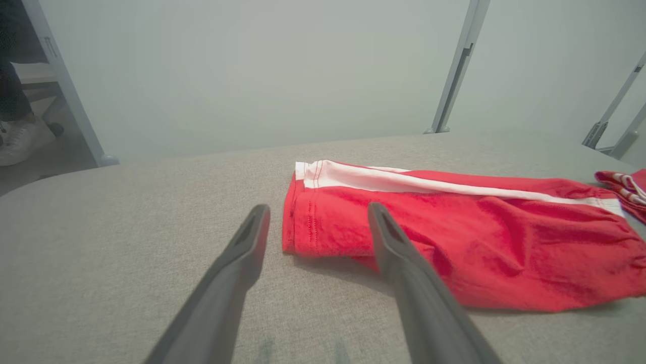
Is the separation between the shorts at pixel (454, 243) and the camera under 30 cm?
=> Yes.
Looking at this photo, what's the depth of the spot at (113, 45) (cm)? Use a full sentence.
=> From the lens, the spot at (113, 45) is about 46.6 cm away.
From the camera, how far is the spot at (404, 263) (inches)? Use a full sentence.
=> The range from the camera to the spot at (404, 263) is 2.9 in.
